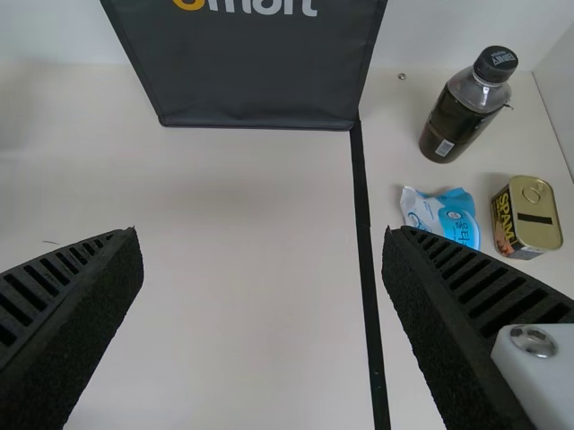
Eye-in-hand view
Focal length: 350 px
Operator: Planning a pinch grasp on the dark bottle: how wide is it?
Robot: roughly 2.8 inches
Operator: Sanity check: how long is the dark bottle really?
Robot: roughly 6.6 inches
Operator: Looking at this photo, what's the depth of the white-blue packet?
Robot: roughly 16.2 inches
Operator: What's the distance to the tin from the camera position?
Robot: roughly 16.8 inches
